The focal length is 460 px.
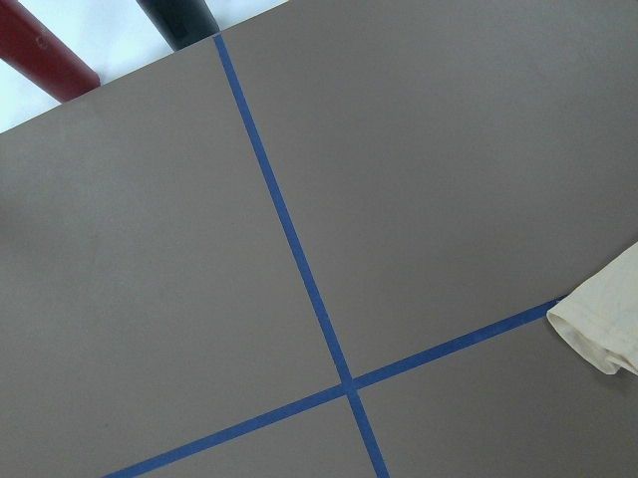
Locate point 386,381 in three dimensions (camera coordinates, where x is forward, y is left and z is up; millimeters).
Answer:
(403, -58, -122)

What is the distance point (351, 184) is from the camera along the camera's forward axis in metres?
0.449

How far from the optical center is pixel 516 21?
461 mm

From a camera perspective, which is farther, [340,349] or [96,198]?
[96,198]

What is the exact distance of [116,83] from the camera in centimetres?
51.9

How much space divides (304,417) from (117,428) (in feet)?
0.584

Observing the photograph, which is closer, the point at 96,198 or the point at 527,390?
the point at 527,390

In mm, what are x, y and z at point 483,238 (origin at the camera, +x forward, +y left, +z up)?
(417, -148, 3)

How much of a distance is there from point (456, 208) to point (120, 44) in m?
0.515

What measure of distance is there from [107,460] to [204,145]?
0.317 metres

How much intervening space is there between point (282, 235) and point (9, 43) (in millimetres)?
377

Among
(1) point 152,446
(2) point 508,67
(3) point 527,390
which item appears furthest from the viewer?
(2) point 508,67

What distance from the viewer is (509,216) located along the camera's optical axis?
1.373 ft

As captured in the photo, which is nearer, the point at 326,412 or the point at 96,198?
the point at 326,412

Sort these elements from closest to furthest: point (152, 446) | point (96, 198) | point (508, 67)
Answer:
point (152, 446) → point (508, 67) → point (96, 198)

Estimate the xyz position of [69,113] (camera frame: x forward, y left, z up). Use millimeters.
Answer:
(520, 281, 145)

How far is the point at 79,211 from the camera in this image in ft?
1.607

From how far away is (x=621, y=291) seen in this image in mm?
379

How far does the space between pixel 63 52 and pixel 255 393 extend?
1.559 ft

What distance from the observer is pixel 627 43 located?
1.437ft

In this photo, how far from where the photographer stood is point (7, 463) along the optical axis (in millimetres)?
440

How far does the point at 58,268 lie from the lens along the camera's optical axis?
1.569 ft

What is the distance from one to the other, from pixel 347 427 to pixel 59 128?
0.443 meters
